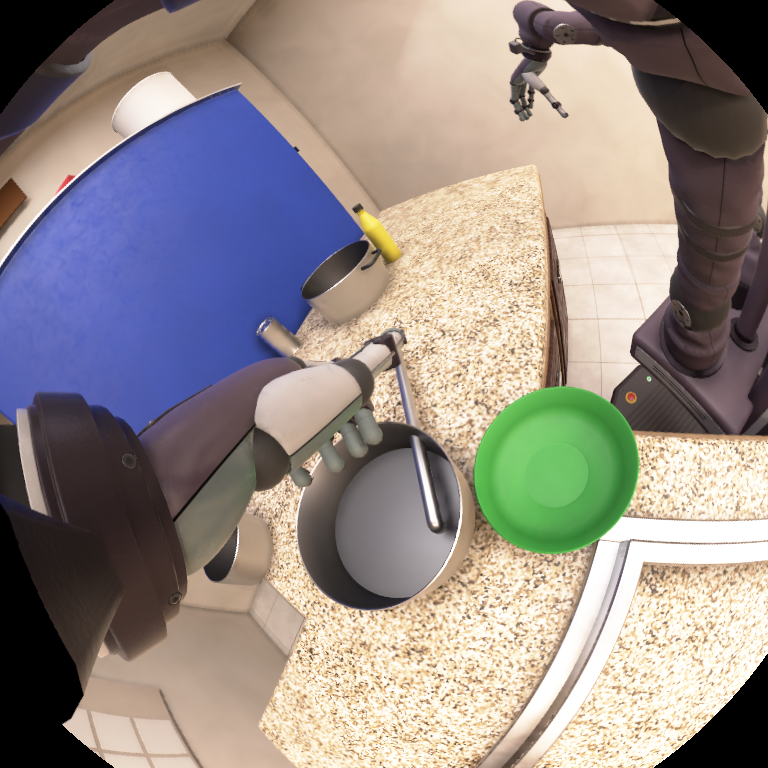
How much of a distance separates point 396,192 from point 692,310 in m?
2.474

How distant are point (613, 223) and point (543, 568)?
2487 millimetres

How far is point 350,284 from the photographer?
0.700 metres

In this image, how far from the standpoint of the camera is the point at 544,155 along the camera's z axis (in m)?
1.293

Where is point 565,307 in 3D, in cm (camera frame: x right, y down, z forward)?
(84.0, -35.4, 109.0)

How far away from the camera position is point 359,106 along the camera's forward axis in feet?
4.606

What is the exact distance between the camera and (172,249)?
1.954 feet

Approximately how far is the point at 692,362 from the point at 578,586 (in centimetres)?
41.7

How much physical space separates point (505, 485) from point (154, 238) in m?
1.004

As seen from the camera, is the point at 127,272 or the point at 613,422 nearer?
the point at 613,422

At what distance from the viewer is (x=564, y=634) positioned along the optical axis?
0.176 metres

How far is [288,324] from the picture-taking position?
938 millimetres

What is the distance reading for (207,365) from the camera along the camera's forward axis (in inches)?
28.53

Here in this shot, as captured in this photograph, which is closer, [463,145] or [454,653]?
[454,653]

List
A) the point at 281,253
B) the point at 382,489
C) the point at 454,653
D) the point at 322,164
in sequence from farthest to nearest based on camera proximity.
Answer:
the point at 322,164 > the point at 281,253 > the point at 382,489 > the point at 454,653

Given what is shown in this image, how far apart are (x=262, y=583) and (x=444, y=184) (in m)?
3.331

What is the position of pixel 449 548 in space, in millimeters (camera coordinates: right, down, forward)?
(86, 217, 323)

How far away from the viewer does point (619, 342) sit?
3.621 ft

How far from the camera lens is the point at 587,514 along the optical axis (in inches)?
9.48

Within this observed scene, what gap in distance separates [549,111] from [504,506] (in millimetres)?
2233

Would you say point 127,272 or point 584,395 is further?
point 127,272

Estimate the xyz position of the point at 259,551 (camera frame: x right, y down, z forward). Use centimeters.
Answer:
(-24.7, 33.2, 45.5)

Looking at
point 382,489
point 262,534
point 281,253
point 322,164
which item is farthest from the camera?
point 322,164
